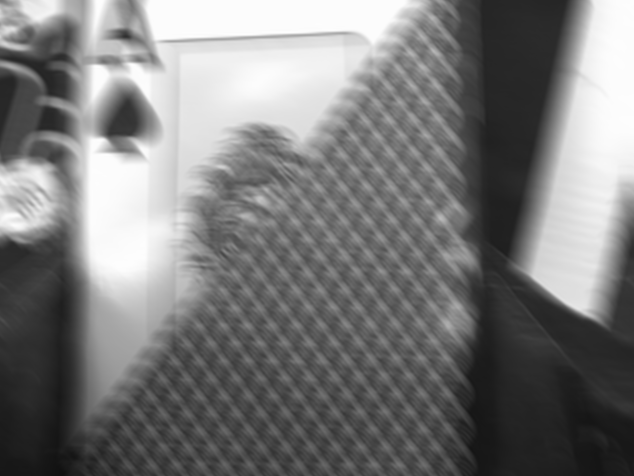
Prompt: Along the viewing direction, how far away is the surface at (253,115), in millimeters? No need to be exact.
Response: 125 millimeters

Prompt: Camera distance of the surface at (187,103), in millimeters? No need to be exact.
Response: 126 millimeters

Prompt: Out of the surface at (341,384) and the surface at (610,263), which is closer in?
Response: the surface at (341,384)

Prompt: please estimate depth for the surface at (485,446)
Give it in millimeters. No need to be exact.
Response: 67 millimeters

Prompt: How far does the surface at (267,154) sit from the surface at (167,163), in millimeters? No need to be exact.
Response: 16 millimeters

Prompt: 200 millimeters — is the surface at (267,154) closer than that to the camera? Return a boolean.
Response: true

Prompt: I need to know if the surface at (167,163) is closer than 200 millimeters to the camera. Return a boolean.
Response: true

